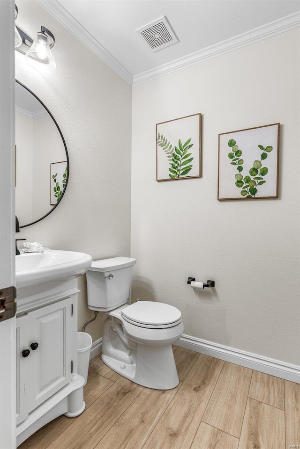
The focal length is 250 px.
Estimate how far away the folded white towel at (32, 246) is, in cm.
143.4
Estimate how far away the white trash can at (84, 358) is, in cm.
152.3
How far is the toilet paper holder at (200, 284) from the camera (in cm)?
198.9
